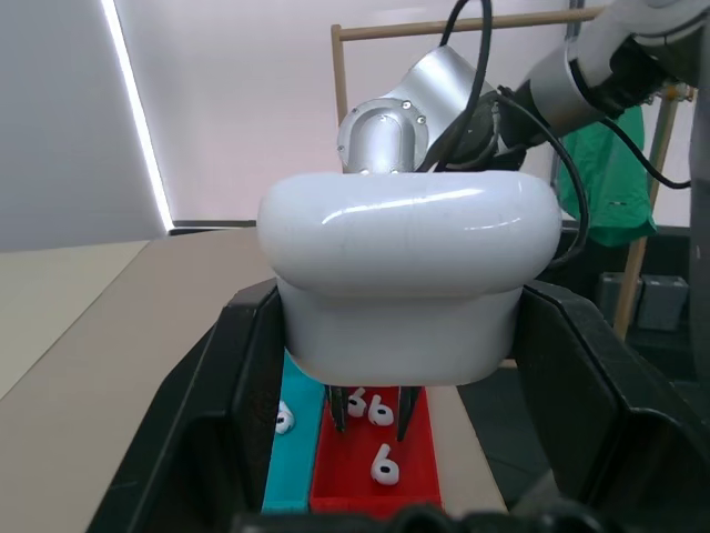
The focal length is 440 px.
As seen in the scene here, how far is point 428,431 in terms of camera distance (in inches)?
11.73

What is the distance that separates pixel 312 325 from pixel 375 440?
23.2cm

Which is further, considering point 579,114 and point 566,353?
point 579,114

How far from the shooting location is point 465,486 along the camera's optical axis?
260 millimetres

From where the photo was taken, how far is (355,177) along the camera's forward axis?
0.080 meters

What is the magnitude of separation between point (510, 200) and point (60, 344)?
20.42 inches

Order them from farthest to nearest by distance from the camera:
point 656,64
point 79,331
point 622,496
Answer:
point 79,331
point 656,64
point 622,496

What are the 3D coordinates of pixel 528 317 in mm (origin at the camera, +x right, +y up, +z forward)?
(36, -10, 90)

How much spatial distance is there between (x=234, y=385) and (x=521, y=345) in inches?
2.40

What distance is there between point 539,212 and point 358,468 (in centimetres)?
24.7

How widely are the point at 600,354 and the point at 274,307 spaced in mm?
60

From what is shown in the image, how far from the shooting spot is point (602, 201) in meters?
0.860

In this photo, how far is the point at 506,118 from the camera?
0.328m

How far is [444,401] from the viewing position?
1.080 ft

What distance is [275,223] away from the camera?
76 mm

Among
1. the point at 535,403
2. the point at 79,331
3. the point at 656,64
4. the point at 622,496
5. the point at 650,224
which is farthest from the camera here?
the point at 650,224

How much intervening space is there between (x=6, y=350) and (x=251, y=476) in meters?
0.528

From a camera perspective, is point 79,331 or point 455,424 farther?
point 79,331

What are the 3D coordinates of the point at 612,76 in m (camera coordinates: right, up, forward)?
(0.169, 0.128, 0.282)

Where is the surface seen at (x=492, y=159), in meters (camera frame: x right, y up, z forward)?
(0.106, 0.087, 0.340)

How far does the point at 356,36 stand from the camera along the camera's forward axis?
863 mm

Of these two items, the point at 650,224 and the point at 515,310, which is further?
the point at 650,224

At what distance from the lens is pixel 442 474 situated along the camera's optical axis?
0.270 metres
